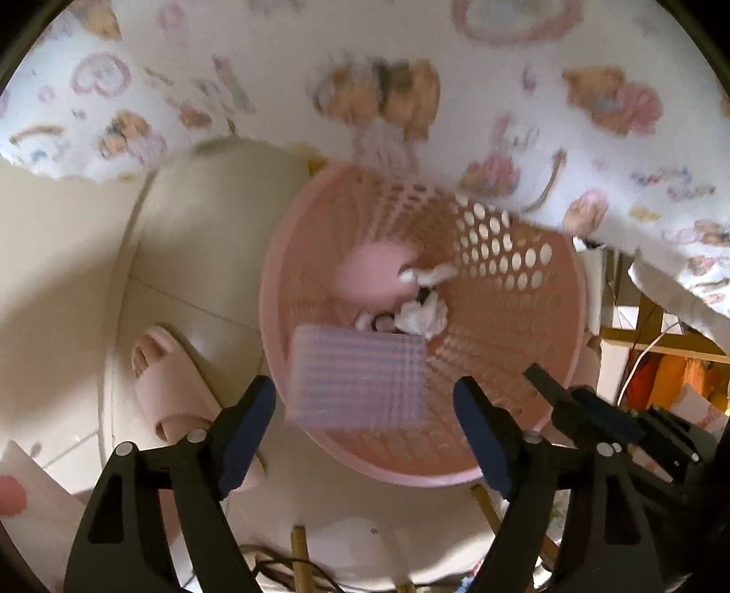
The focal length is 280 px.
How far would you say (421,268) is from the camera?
1.196 ft

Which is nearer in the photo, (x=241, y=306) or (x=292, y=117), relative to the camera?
(x=292, y=117)

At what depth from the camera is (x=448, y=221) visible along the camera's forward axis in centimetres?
28.2

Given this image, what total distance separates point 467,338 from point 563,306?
0.483 ft

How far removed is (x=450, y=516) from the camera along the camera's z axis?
16.38 inches

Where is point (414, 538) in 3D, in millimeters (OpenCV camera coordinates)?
(102, 468, 411)

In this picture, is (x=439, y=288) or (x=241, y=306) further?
(x=439, y=288)

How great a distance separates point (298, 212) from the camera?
147mm

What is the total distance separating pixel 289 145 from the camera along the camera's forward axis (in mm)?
93

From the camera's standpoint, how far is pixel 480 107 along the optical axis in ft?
0.201

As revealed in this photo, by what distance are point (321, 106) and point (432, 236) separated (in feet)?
0.906

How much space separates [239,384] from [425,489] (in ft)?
1.153

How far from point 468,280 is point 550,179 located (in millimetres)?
262

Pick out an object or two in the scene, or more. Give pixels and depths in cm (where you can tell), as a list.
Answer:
- clear ridged plastic tray (357, 377)
- pink basket (539, 292): 22.5 cm

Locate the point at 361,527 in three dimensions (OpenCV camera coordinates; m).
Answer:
(-0.004, 0.406, 0.392)

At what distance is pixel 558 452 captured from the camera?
0.207 ft

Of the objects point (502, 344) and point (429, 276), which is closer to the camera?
point (502, 344)

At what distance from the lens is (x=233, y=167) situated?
328mm
